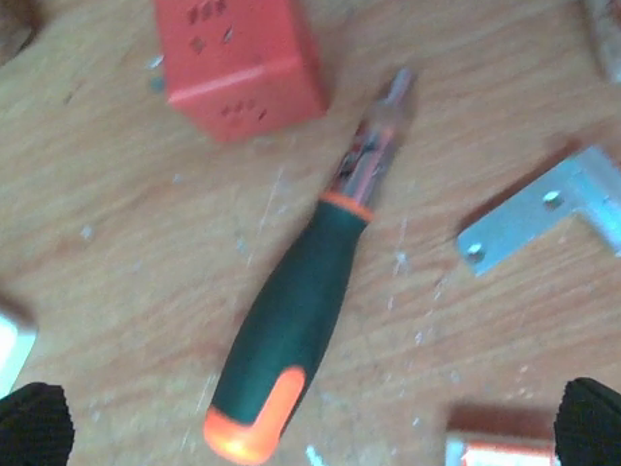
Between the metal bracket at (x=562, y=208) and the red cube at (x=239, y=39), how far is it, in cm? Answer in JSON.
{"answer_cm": 15.5}
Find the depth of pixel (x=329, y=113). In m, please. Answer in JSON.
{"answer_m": 0.264}
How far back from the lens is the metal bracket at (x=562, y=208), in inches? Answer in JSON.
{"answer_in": 8.9}
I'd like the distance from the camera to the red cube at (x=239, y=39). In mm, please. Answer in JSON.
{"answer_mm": 215}
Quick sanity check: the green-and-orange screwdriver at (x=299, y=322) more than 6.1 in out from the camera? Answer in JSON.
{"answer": true}
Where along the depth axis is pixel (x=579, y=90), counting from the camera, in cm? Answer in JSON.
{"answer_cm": 23.9}
